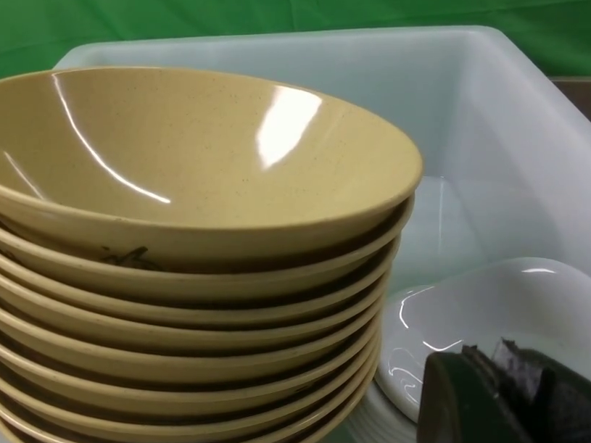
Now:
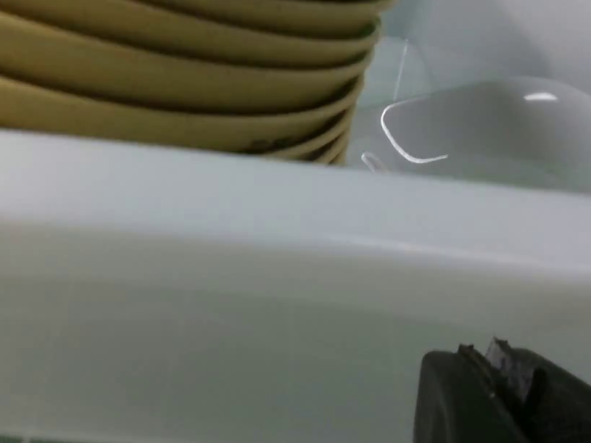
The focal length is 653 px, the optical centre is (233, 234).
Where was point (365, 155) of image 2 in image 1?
[396, 349]
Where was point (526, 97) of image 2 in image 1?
[531, 271]
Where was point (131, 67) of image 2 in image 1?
[199, 368]
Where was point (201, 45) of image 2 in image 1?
[244, 344]
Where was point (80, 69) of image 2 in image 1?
[166, 373]
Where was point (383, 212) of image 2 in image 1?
out of view
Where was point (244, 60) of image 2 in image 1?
[275, 343]
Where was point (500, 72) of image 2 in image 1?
[520, 224]
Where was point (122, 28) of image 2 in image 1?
[191, 345]
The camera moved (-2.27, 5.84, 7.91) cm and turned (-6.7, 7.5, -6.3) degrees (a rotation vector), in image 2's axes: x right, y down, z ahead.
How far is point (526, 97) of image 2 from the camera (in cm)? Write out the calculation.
In image 1: (531, 271)
Lens distortion: small
With the camera's turn undone = (531, 271) rotated by (6.7, -7.5, 6.3) degrees = (431, 221)
Parallax in y = 221 - 97 = 124 px
Pixels from centre = 221 - 234 = -13 px
Depth = (focal length * move down - pixels from centre * move ahead) / parallax = (653 * 5.84 - (-13) * 7.91) / 124 = (3813.52 - (-102.83)) / 124 = 3916.35 / 124 = 31.6 cm
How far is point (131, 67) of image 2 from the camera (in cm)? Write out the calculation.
In image 1: (199, 368)
Lens distortion: small
With the camera's turn undone = (199, 368) rotated by (6.7, -7.5, 6.3) degrees = (103, 282)
Parallax in y = 282 - 67 = 215 px
Pixels from centre = 282 - 234 = 48 px
Depth = (focal length * move down - pixels from centre * move ahead) / parallax = (653 * 5.84 - 48 * 7.91) / 215 = (3813.52 - 379.68) / 215 = 3433.84 / 215 = 16.0 cm
